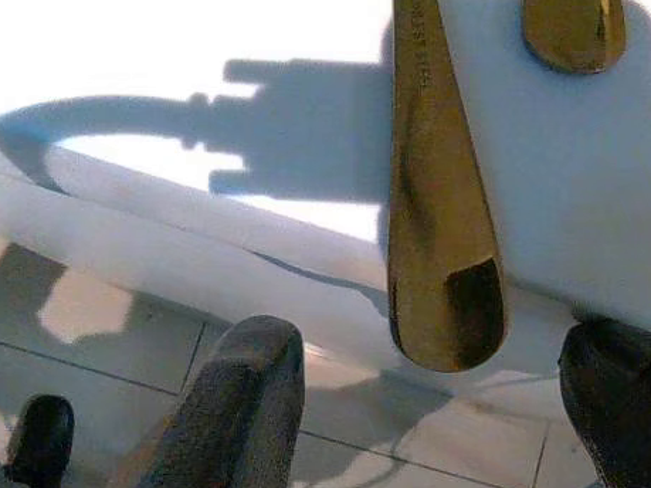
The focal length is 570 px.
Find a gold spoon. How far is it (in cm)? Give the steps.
Position in the image: (575, 27)
Edge pixels: (524, 17), (623, 17)
Size in pixels = 623 - 524 = 99 px
Real size ≈ 1.9 cm
Distance from the camera = focal length × real size / size in pixels = 570 × 1.9 / 99 = 10.9 cm
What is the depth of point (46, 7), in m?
0.107
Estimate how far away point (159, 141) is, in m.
0.107
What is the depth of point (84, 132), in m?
0.107
